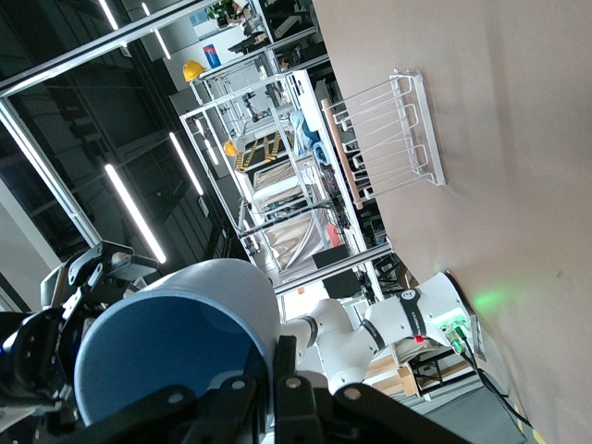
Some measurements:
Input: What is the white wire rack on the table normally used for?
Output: It is normally used for holding dishes or similar items upright.
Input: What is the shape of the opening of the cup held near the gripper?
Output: Round.
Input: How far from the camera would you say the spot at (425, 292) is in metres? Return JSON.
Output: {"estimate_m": 0.933}
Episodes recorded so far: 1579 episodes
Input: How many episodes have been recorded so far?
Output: 1579 episodes.
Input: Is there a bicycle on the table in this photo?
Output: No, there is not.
